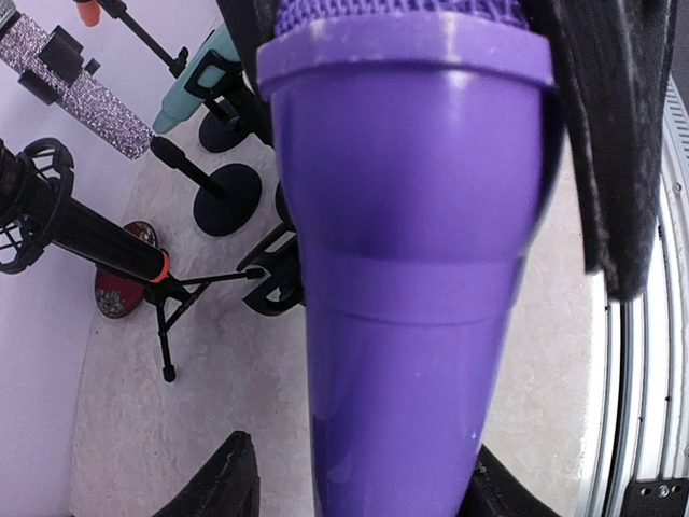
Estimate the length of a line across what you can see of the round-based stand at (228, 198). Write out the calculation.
Actual size ~ 10.6 cm
Edges: (204, 231), (251, 169)
Size in pixels = sqrt((251 - 204)**2 + (231 - 169)**2) = 78 px
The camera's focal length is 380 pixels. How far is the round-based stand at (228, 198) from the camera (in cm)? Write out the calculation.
Distance = focal length * actual size / size in pixels = 380 * 10.6 / 78 = 51.6 cm
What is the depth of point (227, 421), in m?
0.40
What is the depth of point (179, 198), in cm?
55.7
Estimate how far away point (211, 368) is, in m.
0.43
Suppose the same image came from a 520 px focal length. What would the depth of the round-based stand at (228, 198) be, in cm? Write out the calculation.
Distance = focal length * actual size / size in pixels = 520 * 10.6 / 78 = 70.7 cm
